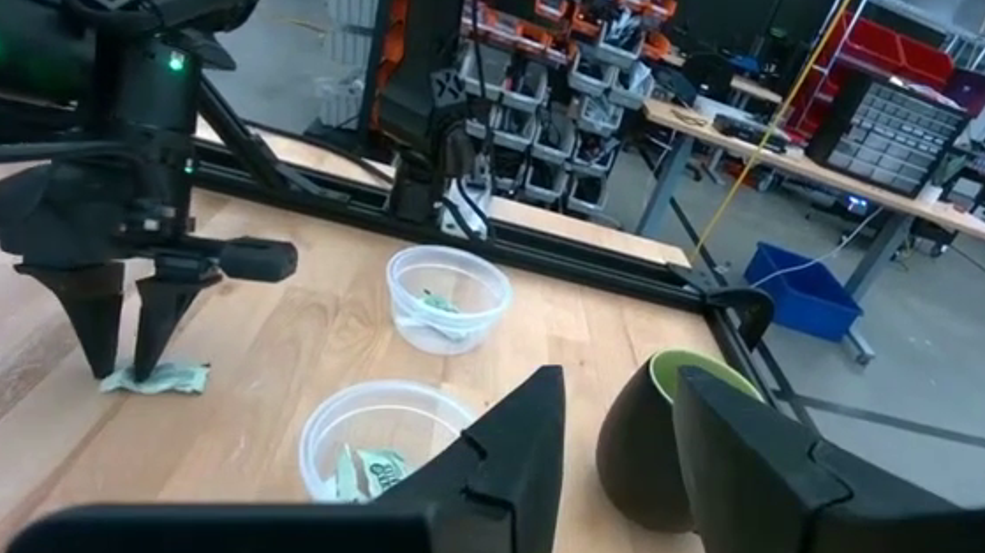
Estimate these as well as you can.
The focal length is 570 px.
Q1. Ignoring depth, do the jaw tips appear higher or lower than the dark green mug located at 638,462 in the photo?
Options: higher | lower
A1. higher

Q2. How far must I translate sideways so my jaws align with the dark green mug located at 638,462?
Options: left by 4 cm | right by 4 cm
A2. right by 4 cm

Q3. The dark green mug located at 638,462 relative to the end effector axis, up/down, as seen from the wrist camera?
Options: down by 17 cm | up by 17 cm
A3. down by 17 cm

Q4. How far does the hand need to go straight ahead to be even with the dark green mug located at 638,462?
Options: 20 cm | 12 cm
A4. 20 cm

